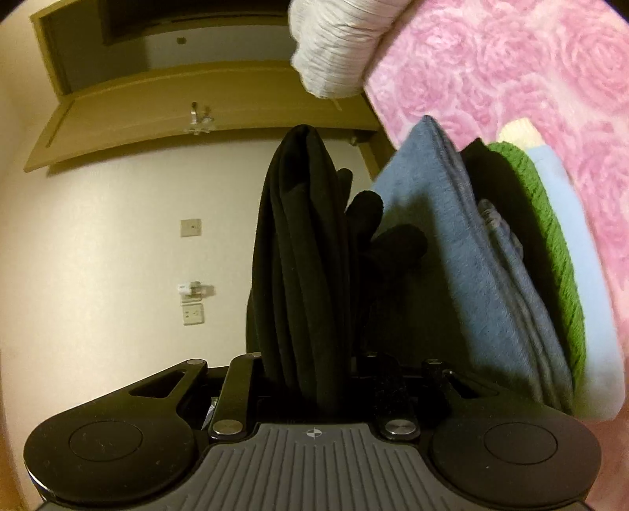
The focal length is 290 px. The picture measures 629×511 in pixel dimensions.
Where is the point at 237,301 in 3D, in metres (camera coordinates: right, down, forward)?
(-0.323, 0.117, 1.213)

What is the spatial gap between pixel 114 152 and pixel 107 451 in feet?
5.441

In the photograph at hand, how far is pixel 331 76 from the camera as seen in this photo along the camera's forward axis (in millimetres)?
578

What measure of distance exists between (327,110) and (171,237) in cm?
109.2

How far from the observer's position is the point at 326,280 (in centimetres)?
7.8

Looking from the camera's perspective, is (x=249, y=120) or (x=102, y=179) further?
(x=249, y=120)

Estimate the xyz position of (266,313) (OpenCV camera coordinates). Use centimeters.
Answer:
(-1.4, 1.2, 8.4)

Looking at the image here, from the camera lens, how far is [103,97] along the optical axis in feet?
3.612

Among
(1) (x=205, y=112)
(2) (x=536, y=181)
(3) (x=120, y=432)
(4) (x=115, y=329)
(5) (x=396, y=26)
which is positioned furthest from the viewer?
(1) (x=205, y=112)

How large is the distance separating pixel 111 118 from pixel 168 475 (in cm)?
167.4

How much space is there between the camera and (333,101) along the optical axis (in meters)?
1.530

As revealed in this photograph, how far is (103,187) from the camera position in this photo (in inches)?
44.30

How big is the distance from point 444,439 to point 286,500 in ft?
0.113

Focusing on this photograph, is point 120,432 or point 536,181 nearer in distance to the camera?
point 120,432

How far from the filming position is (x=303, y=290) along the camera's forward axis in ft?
0.253

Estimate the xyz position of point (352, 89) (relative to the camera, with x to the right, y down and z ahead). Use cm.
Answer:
(9.8, -46.5, 63.6)

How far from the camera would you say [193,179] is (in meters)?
1.314

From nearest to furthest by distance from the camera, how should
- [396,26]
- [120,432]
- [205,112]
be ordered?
[120,432], [396,26], [205,112]

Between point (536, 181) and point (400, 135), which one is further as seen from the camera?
point (400, 135)

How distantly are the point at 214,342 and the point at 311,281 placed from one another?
116.2cm

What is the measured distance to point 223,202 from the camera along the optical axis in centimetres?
133.1

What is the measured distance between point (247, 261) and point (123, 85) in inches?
51.34

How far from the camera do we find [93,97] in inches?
42.38
